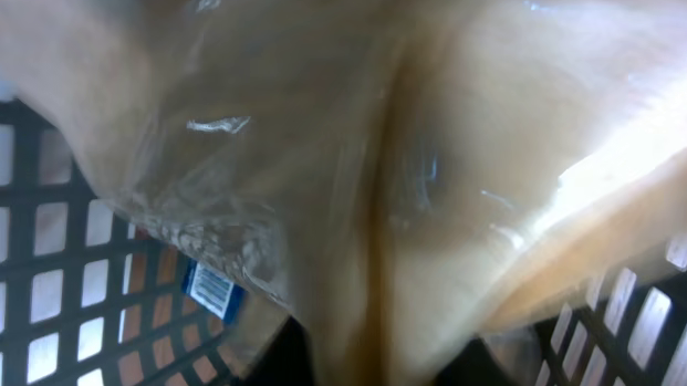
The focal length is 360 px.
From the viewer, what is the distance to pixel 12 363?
18.1 centimetres

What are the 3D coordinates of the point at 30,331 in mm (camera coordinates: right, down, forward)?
(-161, 71, 184)

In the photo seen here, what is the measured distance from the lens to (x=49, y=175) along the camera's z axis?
6.94 inches

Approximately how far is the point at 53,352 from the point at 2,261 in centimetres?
6.1

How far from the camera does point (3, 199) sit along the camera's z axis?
164 mm

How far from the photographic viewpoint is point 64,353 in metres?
0.199

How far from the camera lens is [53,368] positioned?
0.196 metres

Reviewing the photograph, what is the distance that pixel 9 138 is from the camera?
0.161 metres

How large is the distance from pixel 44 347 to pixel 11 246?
6.1cm

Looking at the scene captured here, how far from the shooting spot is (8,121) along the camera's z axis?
0.524 ft

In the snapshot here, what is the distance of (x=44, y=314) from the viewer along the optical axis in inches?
7.41

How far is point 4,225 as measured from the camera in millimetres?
166

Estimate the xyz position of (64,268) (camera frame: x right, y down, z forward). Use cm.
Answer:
(-14.8, 4.0, 19.1)

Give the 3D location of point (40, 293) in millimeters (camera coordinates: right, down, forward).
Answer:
(-156, 52, 184)
